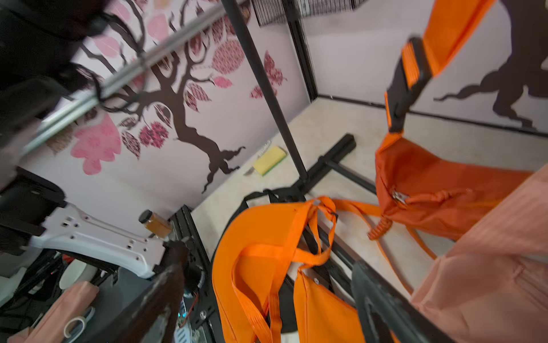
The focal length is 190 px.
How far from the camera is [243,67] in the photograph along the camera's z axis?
0.705 metres

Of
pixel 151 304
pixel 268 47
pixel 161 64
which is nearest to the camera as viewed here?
pixel 151 304

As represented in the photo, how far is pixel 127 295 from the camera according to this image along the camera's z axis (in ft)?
1.917

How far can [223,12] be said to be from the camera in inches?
23.32

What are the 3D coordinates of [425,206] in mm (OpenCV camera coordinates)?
(250, 61, 303)

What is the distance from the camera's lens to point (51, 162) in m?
0.520

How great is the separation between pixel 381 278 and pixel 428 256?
1.262 feet

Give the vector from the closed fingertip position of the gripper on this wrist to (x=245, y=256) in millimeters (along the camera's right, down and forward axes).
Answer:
(-51, 150, 355)

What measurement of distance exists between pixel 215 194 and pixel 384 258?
0.557m

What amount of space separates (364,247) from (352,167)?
8.45 inches

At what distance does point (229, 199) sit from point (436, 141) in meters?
0.621

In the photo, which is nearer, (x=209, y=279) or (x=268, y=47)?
(x=209, y=279)

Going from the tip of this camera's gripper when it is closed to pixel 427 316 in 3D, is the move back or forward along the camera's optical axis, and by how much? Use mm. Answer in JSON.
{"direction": "forward", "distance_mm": 99}

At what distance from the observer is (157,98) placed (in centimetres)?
59.5

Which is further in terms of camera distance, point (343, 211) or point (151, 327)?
point (343, 211)

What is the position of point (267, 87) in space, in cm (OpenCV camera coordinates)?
(0.1, -14.4, 38.4)

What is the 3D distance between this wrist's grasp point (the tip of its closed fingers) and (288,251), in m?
0.347

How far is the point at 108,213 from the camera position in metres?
0.643

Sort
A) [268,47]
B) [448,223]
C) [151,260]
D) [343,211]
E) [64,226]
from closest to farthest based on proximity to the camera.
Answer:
[448,223] < [64,226] < [151,260] < [343,211] < [268,47]

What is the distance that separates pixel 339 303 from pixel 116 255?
16.17 inches

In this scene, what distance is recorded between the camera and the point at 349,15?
592 millimetres

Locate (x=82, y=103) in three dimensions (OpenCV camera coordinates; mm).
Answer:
(-474, -146, 492)

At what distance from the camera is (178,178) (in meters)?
0.727

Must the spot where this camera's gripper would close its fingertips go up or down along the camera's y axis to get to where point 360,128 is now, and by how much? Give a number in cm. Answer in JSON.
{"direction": "up", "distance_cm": 16.4}

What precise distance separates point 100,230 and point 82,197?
1.143 ft

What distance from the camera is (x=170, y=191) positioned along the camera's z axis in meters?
0.730

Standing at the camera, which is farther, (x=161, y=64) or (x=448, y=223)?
(x=161, y=64)
